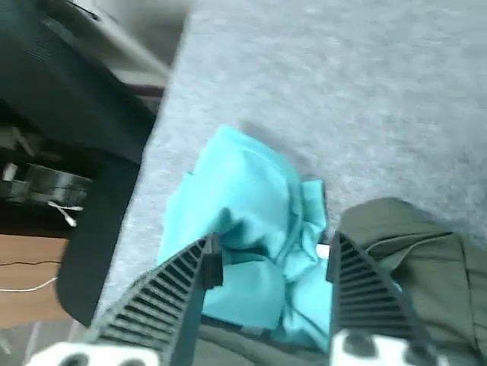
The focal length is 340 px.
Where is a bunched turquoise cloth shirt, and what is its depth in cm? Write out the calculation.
Position in the image: (243, 221)
Edges: (230, 322), (289, 160)
Apparent size = √((289 − 230)² + (322 − 160)²) = 172 px
Physical size ≈ 12.6 cm
Depth = focal length × physical size ÷ apparent size = 340 × 12.6 ÷ 172 = 24.9 cm
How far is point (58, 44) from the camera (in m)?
0.486
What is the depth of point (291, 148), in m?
0.306
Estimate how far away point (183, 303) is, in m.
0.094
